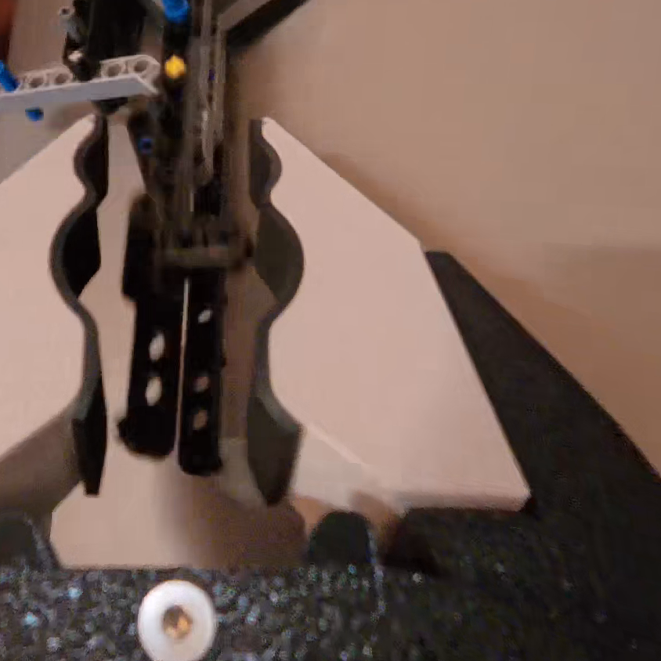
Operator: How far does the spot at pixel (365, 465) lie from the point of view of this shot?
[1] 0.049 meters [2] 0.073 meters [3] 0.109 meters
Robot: [2]
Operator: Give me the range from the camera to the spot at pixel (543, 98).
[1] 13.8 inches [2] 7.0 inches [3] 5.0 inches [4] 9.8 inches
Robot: [2]
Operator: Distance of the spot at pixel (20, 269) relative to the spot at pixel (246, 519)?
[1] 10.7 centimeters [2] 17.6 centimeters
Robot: [1]
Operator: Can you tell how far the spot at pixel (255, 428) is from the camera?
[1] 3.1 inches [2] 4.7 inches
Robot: [1]
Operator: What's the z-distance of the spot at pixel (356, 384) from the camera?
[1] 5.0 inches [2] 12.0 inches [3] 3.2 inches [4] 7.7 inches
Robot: [3]
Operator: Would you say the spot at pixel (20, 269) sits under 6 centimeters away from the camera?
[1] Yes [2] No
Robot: [2]
